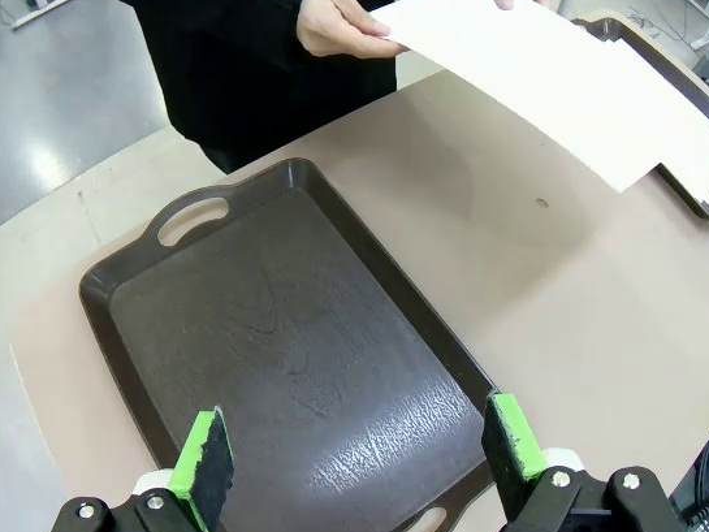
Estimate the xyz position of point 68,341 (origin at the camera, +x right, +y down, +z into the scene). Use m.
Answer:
(-0.305, 0.081, 0.435)

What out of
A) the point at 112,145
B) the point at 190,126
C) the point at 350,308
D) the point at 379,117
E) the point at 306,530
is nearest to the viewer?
the point at 306,530

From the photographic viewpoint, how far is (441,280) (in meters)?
0.48

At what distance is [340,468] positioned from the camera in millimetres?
394

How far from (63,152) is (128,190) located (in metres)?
0.41

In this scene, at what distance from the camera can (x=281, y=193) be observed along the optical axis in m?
0.52

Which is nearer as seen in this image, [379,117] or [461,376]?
[461,376]

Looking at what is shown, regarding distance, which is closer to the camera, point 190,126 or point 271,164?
point 271,164

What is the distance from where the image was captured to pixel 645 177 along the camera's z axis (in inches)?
22.49

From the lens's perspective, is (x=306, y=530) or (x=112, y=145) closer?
(x=306, y=530)

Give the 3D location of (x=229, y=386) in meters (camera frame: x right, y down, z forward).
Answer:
(-0.116, 0.114, 0.421)

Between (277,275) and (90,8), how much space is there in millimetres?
2526

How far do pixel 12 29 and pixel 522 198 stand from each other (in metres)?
2.96

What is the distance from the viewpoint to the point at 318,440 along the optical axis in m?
0.41

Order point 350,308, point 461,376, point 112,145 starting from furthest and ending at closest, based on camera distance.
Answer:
point 112,145 → point 350,308 → point 461,376

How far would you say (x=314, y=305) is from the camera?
1.514 feet

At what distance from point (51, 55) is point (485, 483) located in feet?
8.38

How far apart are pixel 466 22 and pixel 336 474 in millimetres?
448

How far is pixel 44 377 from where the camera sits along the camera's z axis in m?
0.42

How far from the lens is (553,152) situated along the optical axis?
0.57 metres

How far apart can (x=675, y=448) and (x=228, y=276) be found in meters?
0.53

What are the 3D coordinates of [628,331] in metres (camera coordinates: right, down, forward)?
(0.312, 0.073, 0.469)

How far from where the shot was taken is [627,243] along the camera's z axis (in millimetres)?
520
